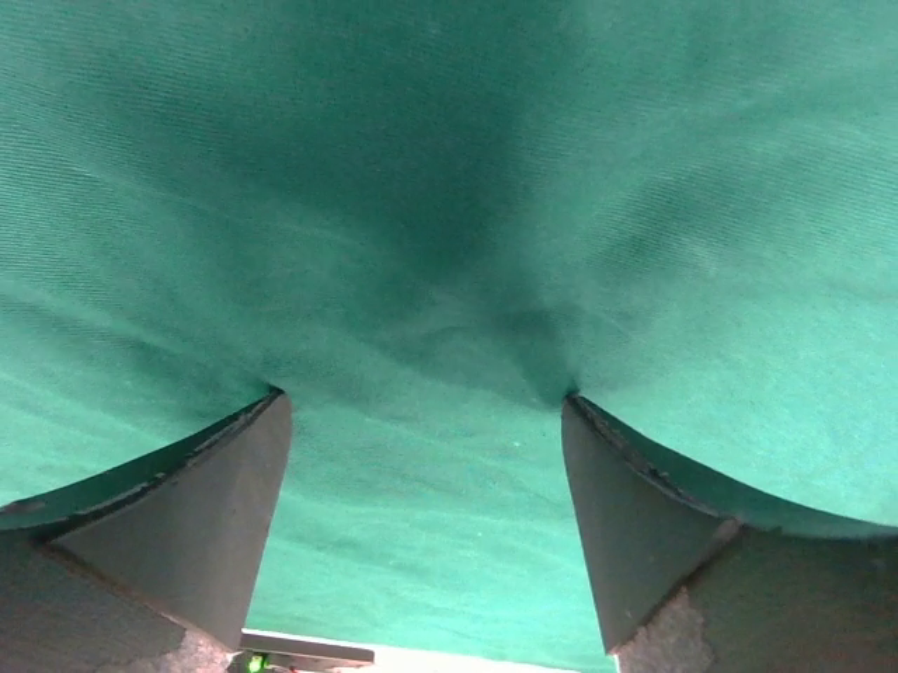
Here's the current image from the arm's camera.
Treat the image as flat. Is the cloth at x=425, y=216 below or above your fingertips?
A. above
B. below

A

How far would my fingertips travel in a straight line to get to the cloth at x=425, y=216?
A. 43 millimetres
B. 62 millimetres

B

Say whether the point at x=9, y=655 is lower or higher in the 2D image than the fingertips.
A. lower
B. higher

A

